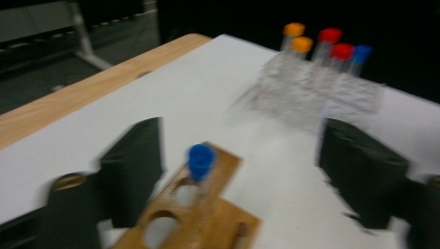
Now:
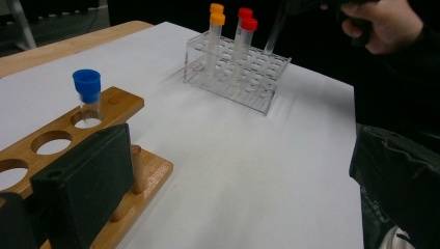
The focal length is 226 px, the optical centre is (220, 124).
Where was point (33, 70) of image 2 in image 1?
[106, 98]
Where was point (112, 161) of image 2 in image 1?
on the gripper
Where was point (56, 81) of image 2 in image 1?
[127, 111]
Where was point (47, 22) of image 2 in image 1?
[100, 29]
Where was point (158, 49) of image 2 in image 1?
[219, 68]
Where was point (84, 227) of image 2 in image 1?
on the gripper
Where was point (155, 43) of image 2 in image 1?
[215, 60]
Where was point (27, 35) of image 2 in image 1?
[85, 44]
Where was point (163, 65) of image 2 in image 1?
[227, 88]
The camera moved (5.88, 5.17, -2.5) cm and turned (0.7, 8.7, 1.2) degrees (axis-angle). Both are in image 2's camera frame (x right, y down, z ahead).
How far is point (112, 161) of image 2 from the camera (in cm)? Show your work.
In image 1: it moves with the camera, so can't triangulate
Depth ≈ 7.4 cm
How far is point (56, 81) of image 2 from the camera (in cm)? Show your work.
In image 1: (127, 111)
Lens distortion: small
Corrected for the turn = (127, 111) rotated by (-0.7, -8.7, -1.2) degrees = (84, 115)
Parallax in y = 115 - 81 = 34 px
Pixels from centre = 115 - 124 = -9 px
Depth = (focal length × move down - pixels from centre × move ahead) / parallax = (226 × 5.17 - (-9) × (-2.5)) / 34 = (1168.42 - 22.5) / 34 = 1145.92 / 34 = 33.7 cm
